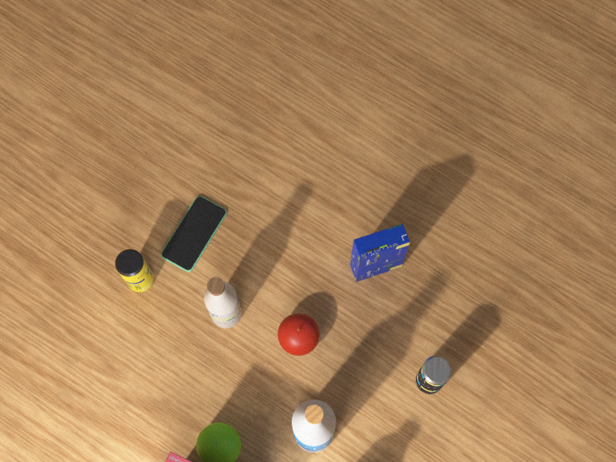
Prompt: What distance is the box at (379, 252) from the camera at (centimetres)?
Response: 183

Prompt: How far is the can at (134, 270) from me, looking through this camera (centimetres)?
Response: 186

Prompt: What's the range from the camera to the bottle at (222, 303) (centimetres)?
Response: 181

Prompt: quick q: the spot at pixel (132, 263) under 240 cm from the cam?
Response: Yes.

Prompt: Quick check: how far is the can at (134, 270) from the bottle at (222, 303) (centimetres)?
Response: 18

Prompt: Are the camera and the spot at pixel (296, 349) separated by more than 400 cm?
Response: No.

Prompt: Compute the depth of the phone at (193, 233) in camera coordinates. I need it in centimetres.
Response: 201

